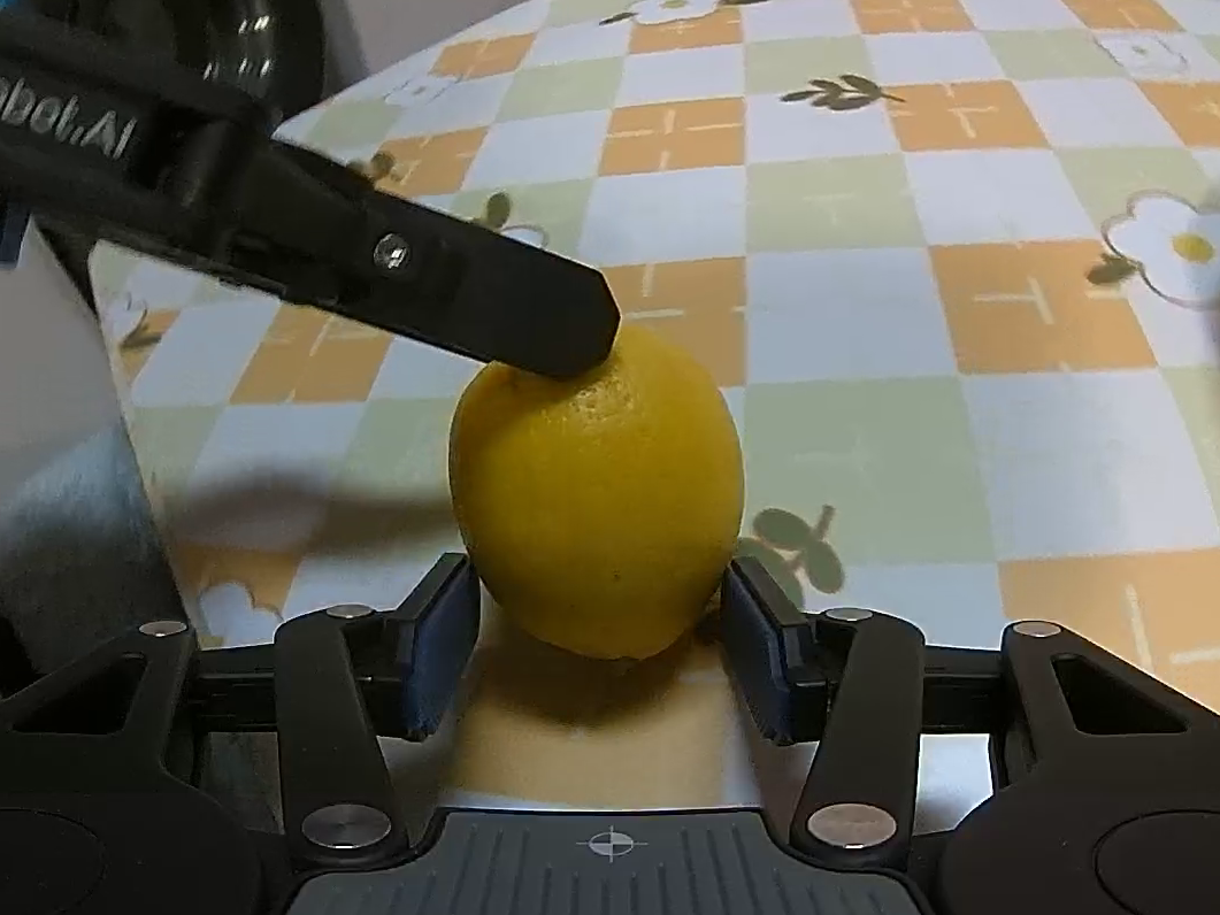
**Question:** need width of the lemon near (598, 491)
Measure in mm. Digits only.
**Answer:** 45

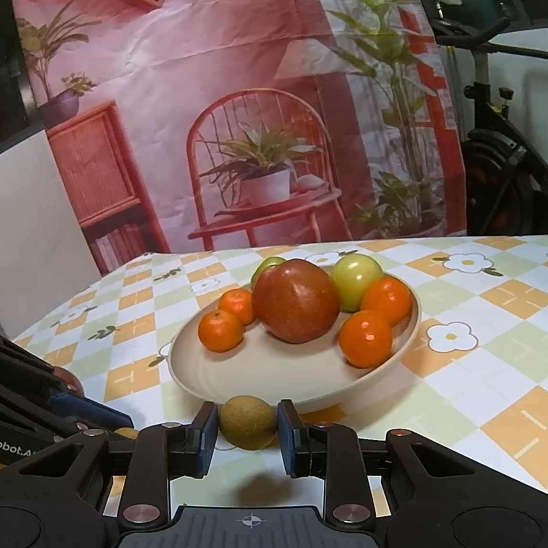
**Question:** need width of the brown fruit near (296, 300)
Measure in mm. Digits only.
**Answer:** 66

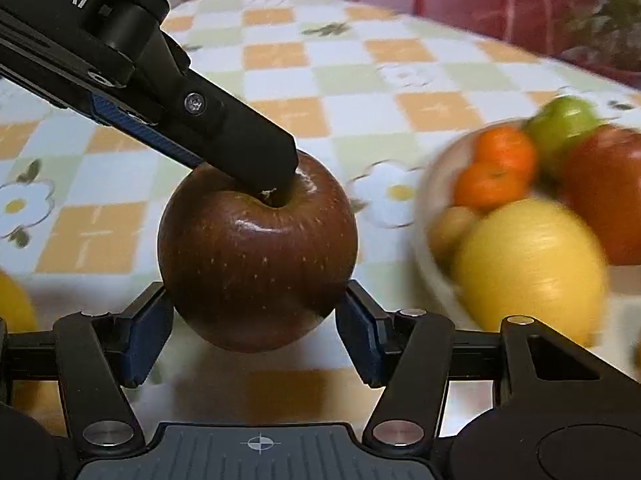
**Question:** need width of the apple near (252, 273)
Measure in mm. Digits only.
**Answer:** 53

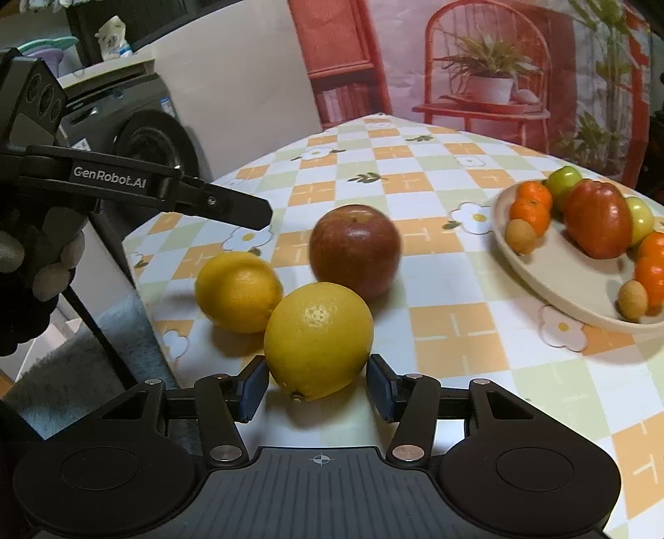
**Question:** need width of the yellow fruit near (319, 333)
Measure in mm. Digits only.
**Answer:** 51

